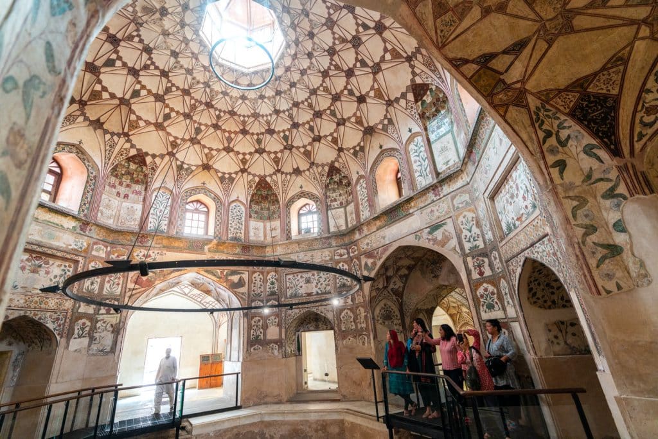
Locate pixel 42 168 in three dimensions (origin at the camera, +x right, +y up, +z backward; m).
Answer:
(-1.19, 0.21, -1.31)

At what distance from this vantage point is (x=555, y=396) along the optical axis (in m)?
4.03

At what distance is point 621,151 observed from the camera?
12.2 ft

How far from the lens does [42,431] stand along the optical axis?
23.8 ft

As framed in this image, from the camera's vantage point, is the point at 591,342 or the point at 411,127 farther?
the point at 411,127

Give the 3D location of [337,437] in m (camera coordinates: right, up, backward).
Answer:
(0.23, -5.69, -8.24)

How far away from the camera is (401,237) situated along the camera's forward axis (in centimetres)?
895

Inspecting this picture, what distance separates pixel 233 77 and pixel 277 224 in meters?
5.35

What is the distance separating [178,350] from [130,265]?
49.3 feet

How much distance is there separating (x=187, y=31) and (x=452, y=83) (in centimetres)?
756

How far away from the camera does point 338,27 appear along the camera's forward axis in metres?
8.87

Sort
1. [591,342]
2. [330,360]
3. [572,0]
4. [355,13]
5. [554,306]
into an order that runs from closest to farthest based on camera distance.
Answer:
1. [572,0]
2. [591,342]
3. [554,306]
4. [355,13]
5. [330,360]

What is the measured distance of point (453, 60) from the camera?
12.5 ft

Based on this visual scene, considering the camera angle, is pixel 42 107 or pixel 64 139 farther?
pixel 64 139

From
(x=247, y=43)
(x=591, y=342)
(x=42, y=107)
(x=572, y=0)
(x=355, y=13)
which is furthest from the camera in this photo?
(x=247, y=43)

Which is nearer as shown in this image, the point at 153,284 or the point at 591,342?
the point at 591,342

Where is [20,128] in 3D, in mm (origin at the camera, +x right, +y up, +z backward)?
(-1114, 330, -1142)

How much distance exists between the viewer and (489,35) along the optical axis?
12.0 ft

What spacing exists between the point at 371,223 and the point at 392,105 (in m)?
3.66

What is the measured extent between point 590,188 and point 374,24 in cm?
698

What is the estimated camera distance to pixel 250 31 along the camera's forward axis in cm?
1088

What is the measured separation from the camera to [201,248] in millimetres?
10773

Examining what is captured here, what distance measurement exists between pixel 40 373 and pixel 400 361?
8.60 meters
